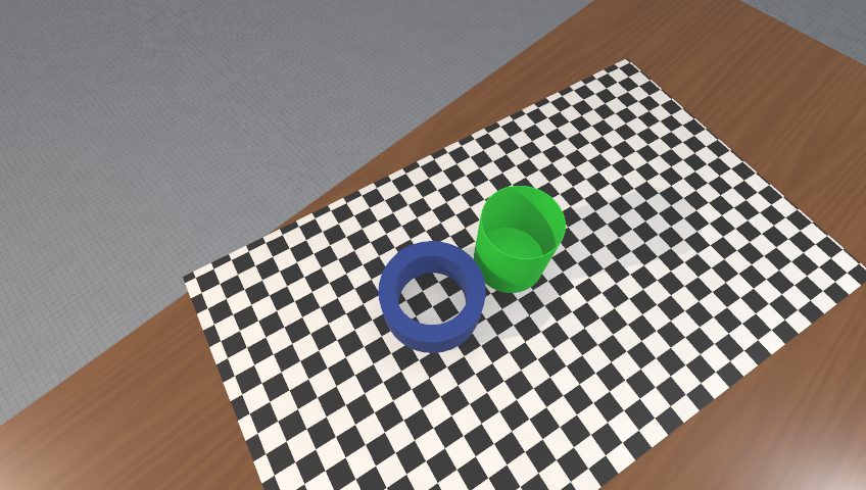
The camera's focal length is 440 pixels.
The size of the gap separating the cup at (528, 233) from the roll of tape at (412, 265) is 0.8 centimeters.
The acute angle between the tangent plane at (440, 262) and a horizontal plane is 90°.
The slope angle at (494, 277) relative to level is 89°.
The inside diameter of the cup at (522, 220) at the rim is 8.2 centimeters.
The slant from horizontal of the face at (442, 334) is 1°.
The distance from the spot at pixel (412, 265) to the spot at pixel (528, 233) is 15.0 centimeters.
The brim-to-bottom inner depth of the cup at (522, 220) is 8.8 centimeters.
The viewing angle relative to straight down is 26°.
